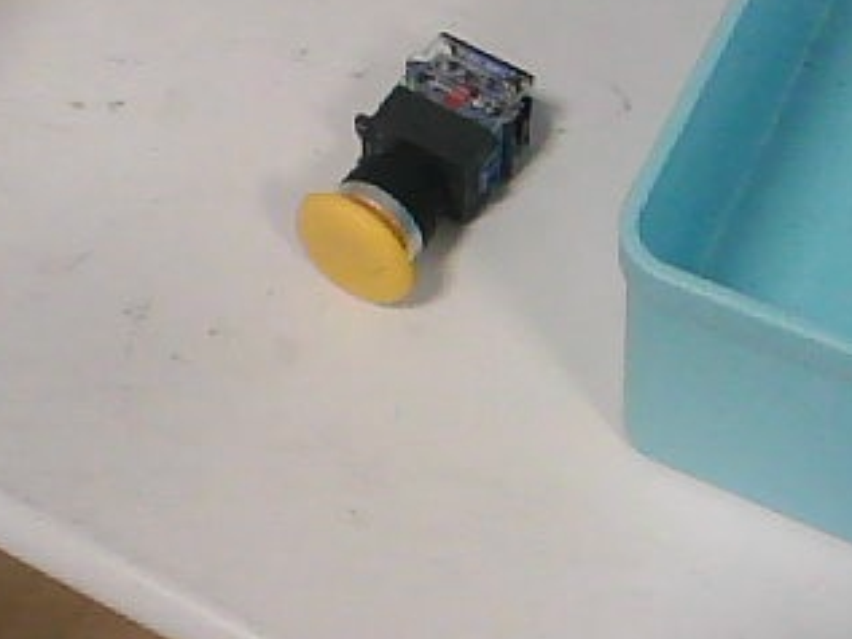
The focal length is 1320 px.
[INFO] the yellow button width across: 0.037 metres.
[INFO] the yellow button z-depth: 0.367 metres.
